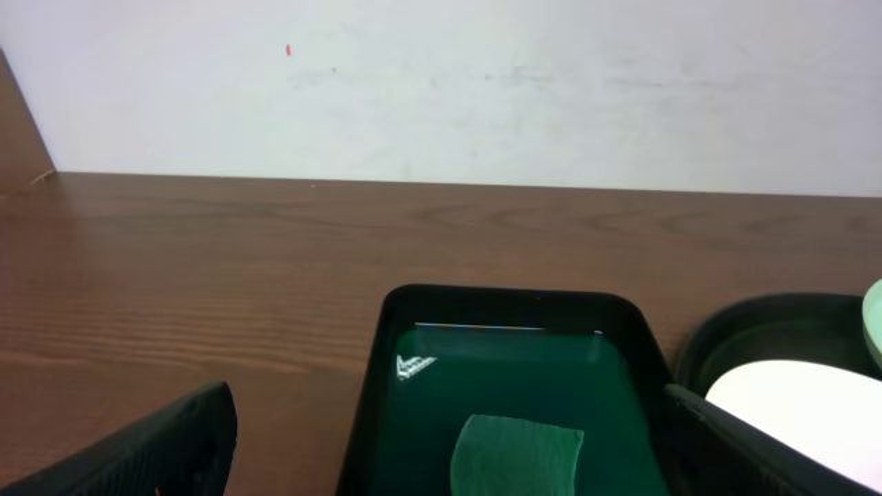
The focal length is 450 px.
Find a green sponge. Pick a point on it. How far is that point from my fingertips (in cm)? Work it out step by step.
Where the fingertips would meet: pixel (441, 407), depth ~ 9.5 cm
Green sponge: pixel (516, 455), depth ~ 23.5 cm
Forward = object depth - fingertip depth = 23.5 - 9.5 = 14.0 cm
Right of the fingertips ~ 3.8 cm
Down from the fingertips ~ 7.5 cm
Distance = sqrt(forward**2 + right**2 + down**2) = sqrt(14.0**2 + 3.8**2 + 7.5**2) = 16.3 cm
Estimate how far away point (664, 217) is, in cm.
54.2
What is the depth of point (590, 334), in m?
0.345
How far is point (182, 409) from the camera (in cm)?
7.7
